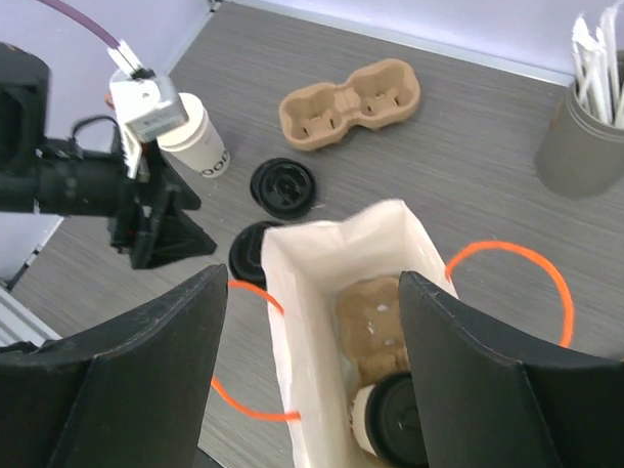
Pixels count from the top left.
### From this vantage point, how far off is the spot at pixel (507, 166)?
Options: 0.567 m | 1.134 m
0.567 m

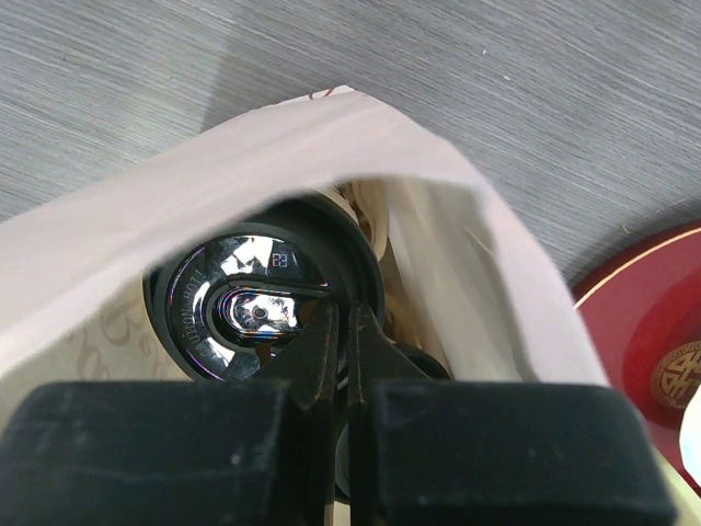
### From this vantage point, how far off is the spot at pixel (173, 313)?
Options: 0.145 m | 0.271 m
0.145 m

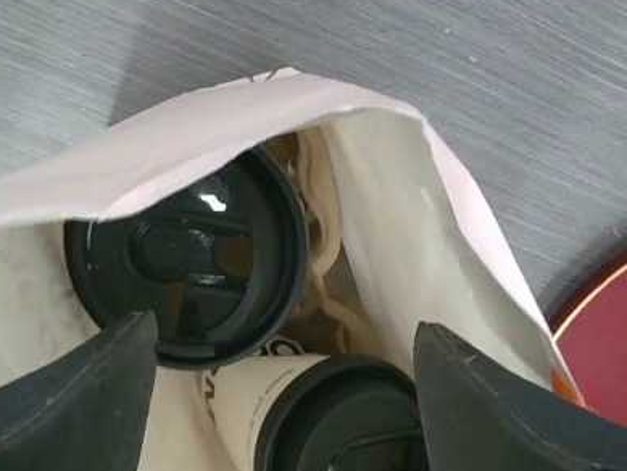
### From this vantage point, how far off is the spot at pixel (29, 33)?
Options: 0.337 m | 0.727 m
0.337 m

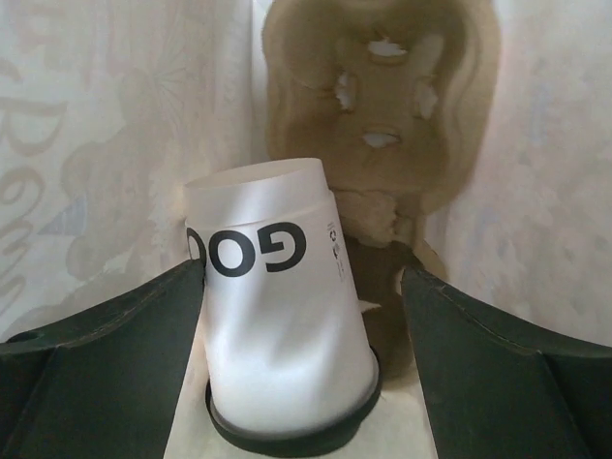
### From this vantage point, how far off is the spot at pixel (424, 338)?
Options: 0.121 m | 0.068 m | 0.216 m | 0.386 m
0.121 m

